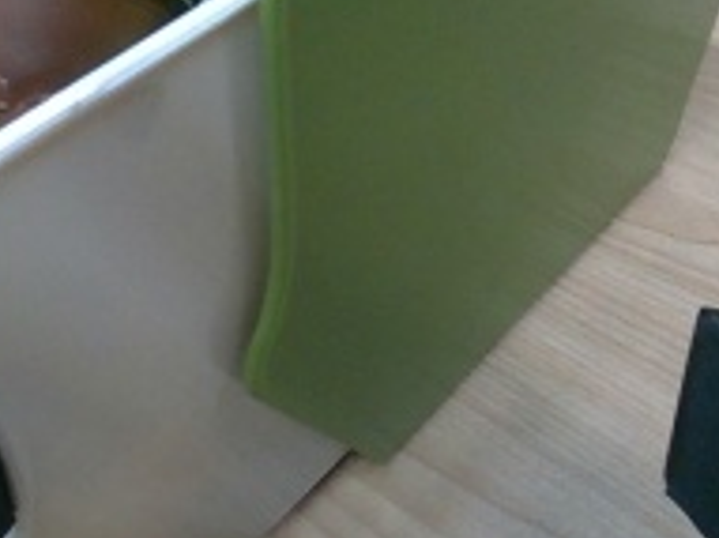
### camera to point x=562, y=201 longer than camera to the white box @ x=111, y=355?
Yes.

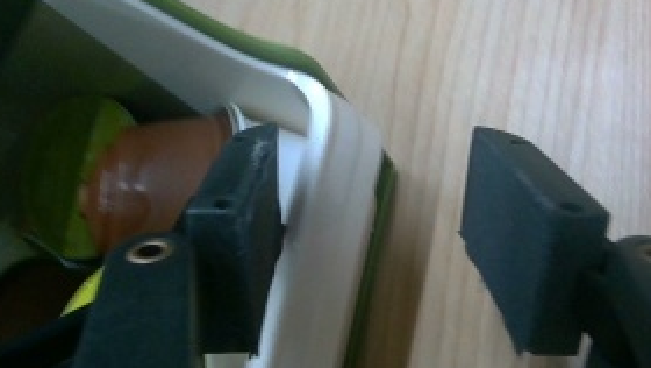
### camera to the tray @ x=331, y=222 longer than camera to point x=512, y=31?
No.

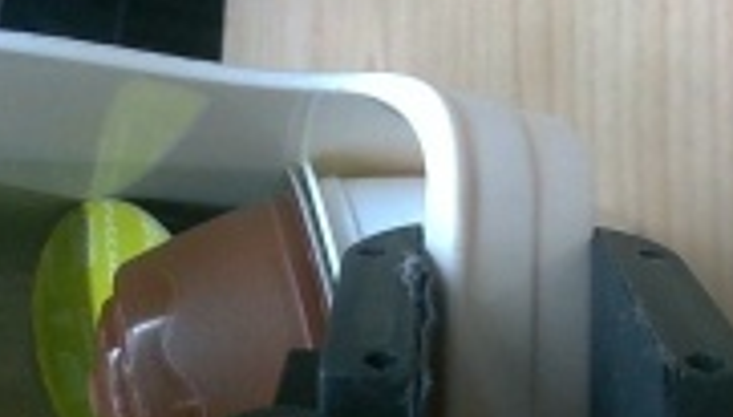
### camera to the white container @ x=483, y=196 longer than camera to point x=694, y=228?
No.

